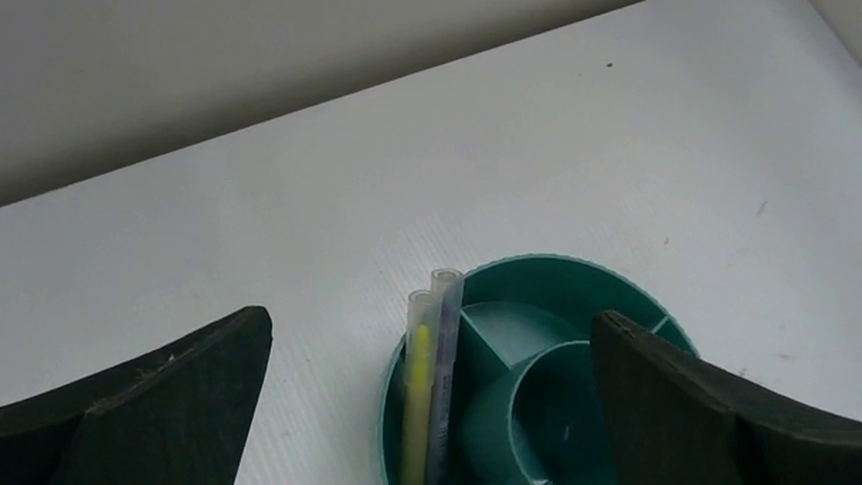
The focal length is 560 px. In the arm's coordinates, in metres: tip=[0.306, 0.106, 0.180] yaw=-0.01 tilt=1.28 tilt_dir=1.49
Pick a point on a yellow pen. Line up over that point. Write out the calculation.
Yellow pen: at (414, 404)
Where the gripper would land: (361, 401)
Offset right in the picture ~ 0.012 m
Offset up in the picture ~ -0.012 m
Picture right, in the arm's axes = (cos(yaw), sin(yaw)) = (cos(-0.01), sin(-0.01)) = (1.000, -0.010)
Picture up, in the arm's axes = (-sin(yaw), cos(yaw)) = (0.010, 1.000)
Move = offset right * picture right + offset up * picture up = 0.012 * (1.000, -0.010) + (-0.012) * (0.010, 1.000) = (0.012, -0.012) m
Goal = tip + move = (0.306, 0.106) + (0.012, -0.012) = (0.318, 0.094) m
Length of the move = sqrt(0.012**2 + (-0.012)**2) = 0.017 m
Lined up already (within 0.02 m)? 0.017 < 0.02, so yes
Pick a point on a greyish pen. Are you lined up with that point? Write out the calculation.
Greyish pen: at (443, 376)
Where the gripper would land: (361, 401)
Offset right in the picture ~ 0.022 m
Offset up in the picture ~ -0.002 m
Picture right, in the arm's axes = (cos(yaw), sin(yaw)) = (cos(-0.01), sin(-0.01)) = (1.000, -0.010)
Picture up, in the arm's axes = (-sin(yaw), cos(yaw)) = (0.010, 1.000)
Move = offset right * picture right + offset up * picture up = 0.022 * (1.000, -0.010) + (-0.002) * (0.010, 1.000) = (0.022, -0.002) m
Goal = tip + move = (0.306, 0.106) + (0.022, -0.002) = (0.328, 0.104) m
Length of the move = sqrt(0.022**2 + (-0.002)**2) = 0.022 m
Lined up (within 0.02 m)? 0.022 >= 0.02, so no
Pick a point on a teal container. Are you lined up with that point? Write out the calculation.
Teal container: at (567, 280)
Where the gripper would land: (361, 401)
Offset right in the picture ~ 0.085 m
Offset up in the picture ~ 0.048 m
Picture right, in the arm's axes = (cos(yaw), sin(yaw)) = (cos(-0.01), sin(-0.01)) = (1.000, -0.010)
Picture up, in the arm's axes = (-sin(yaw), cos(yaw)) = (0.010, 1.000)
Move = offset right * picture right + offset up * picture up = 0.085 * (1.000, -0.010) + 0.048 * (0.010, 1.000) = (0.085, 0.047) m
Goal = tip + move = (0.306, 0.106) + (0.085, 0.047) = (0.391, 0.153) m
Length of the move = sqrt(0.085**2 + 0.047**2) = 0.097 m
Lined up (within 0.02 m)? 0.097 >= 0.02, so no
